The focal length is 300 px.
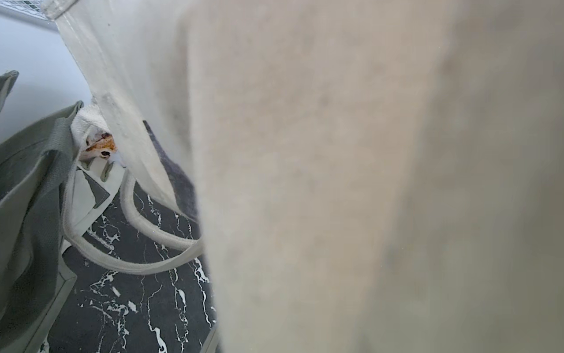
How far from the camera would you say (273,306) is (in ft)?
0.252

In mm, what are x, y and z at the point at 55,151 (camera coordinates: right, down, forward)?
(-202, -23, 272)

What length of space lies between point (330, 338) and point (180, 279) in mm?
581

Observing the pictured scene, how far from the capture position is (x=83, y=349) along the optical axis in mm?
448

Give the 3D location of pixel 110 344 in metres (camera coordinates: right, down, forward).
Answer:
(-0.246, 0.224, 0.472)

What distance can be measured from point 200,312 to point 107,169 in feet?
1.074

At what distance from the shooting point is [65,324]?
1.487ft

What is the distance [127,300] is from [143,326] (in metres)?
0.047

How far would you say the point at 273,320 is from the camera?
7.6 cm

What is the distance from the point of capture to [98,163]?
0.618 metres

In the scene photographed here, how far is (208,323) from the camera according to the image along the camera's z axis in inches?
22.71

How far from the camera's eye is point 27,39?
1.352 ft

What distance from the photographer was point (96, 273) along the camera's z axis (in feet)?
1.681

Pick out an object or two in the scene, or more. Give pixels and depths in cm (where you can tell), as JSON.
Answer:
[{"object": "handles", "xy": [153, 258]}, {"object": "desk", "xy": [116, 336], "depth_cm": 48.1}]
